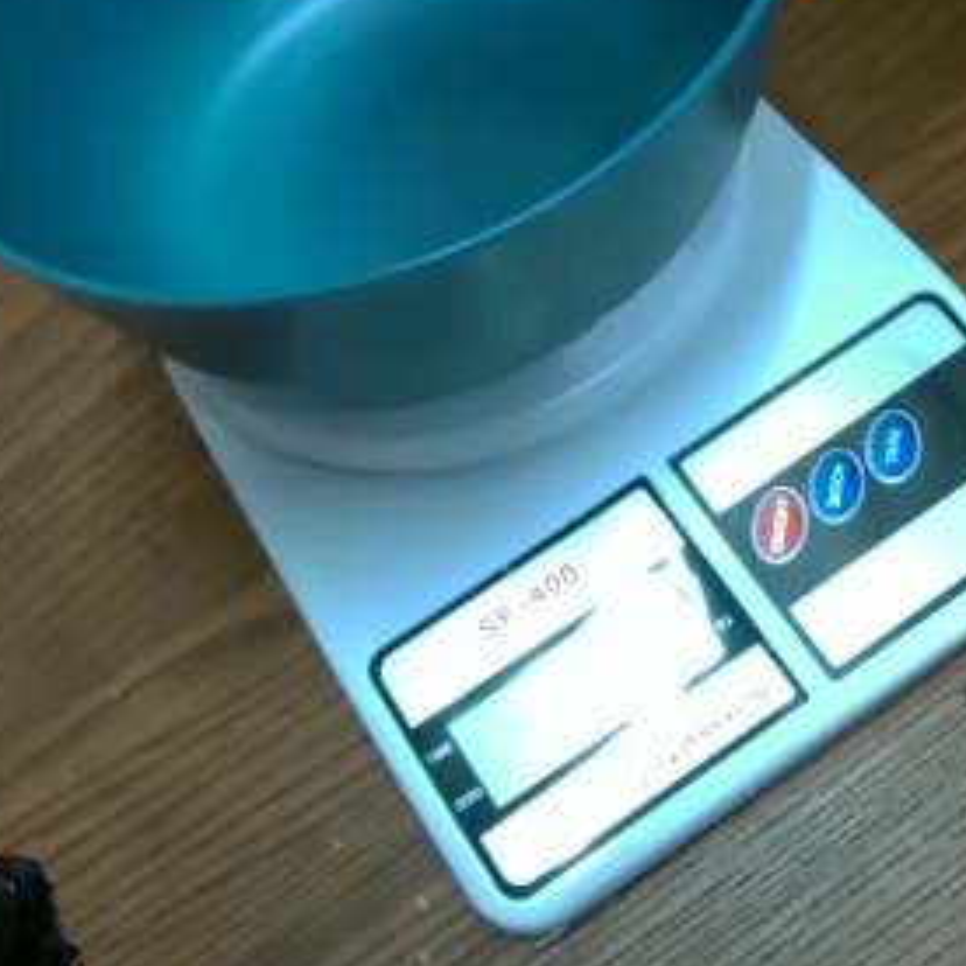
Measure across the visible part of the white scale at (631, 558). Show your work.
True size ≈ 15.1 cm
Opposite edges: (332, 665), (957, 291)
Size in the image = √((957 - 332)² + (665 - 291)²) = 728 px
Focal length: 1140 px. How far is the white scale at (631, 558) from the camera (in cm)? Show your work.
Depth = focal length × true size / size in the image = 1140 × 15.1 / 728 = 23.6 cm
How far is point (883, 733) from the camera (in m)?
0.227
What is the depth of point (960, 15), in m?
0.302
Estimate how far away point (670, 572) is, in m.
0.227
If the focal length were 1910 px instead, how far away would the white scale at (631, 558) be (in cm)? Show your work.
Depth = focal length × true size / size in the image = 1910 × 15.1 / 728 = 39.6 cm
